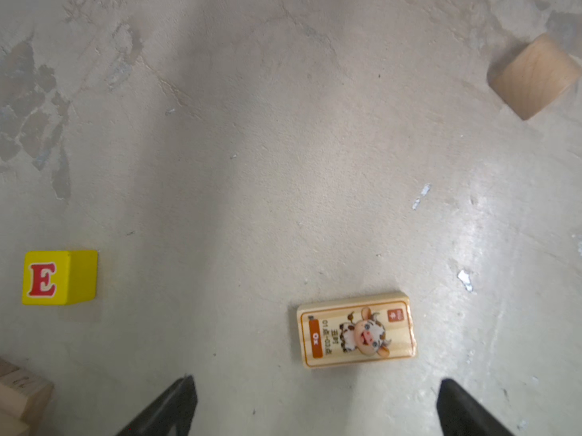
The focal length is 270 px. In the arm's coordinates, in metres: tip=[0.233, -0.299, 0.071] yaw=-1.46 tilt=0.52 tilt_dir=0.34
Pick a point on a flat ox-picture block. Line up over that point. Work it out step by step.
Flat ox-picture block: at (356, 331)
Where the gripper would land: (326, 321)
Offset right in the picture ≈ 0.016 m
Offset up in the picture ≈ -0.005 m
Picture right, in the arm's axes = (cos(yaw), sin(yaw)) = (cos(-1.46), sin(-1.46)) = (0.111, -0.994)
Picture up, in the arm's axes = (-sin(yaw), cos(yaw)) = (0.994, 0.111)
Move = offset right · picture right + offset up · picture up = 0.016 · (0.111, -0.994) + (-0.005) · (0.994, 0.111) = (-0.003, -0.016) m
New position = tip + move = (0.233, -0.299) + (-0.003, -0.016) = (0.230, -0.315) m
Distance to move = √((-0.003)² + (-0.016)²) = 0.016 m
Lined up before moving (within 0.02 m)? 0.016 < 0.02, so yes
